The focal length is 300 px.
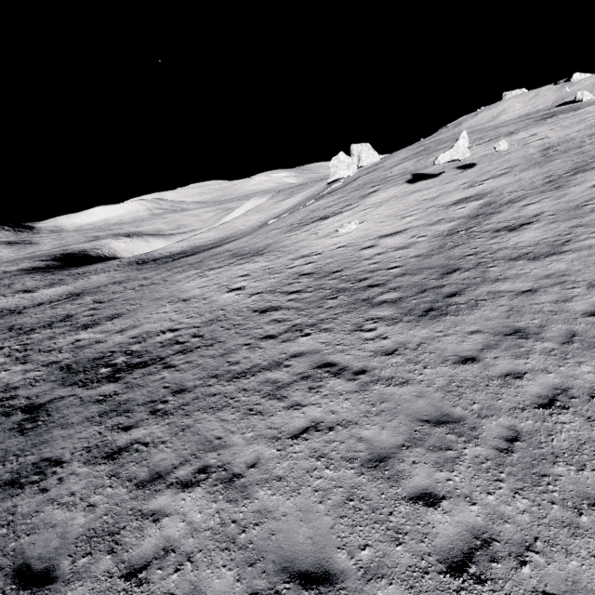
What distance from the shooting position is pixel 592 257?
1107 cm

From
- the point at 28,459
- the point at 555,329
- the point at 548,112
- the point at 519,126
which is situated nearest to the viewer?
the point at 555,329

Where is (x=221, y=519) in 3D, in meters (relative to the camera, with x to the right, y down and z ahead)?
(-1.60, 4.67, 6.27)

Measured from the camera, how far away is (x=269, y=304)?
1698 centimetres

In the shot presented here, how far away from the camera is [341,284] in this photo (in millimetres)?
16453

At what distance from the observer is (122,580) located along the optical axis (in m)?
5.65

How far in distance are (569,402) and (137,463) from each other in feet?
35.8

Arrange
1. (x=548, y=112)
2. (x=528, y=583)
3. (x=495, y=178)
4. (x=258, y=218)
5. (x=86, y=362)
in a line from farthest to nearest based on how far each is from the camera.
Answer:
(x=258, y=218)
(x=548, y=112)
(x=495, y=178)
(x=86, y=362)
(x=528, y=583)

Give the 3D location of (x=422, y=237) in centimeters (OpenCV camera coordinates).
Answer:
(779, -374, 1853)

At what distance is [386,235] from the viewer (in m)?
21.2

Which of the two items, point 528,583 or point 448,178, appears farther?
point 448,178

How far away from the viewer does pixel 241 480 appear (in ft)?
23.0

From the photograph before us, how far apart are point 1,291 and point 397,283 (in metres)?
76.0

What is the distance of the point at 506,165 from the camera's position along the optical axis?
2486 centimetres

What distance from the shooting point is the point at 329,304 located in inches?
575

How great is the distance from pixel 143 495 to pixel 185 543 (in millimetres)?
2040

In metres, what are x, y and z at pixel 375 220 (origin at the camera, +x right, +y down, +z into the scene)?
(6.62, -6.54, 25.38)

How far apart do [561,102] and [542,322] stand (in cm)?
9408

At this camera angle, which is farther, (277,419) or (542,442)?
(277,419)

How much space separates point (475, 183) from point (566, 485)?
24190 mm

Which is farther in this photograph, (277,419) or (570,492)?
(277,419)

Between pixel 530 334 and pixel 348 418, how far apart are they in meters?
5.95

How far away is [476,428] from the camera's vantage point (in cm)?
662
